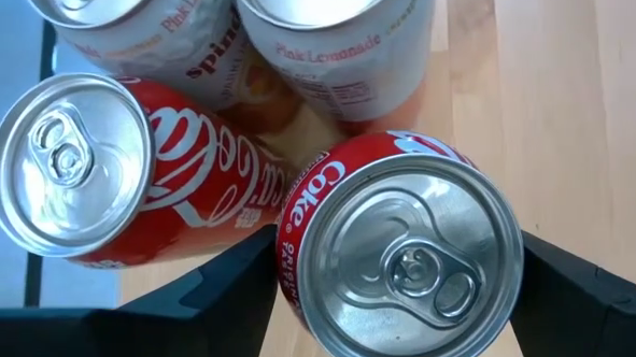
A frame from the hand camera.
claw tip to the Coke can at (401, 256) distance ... 29 millimeters.
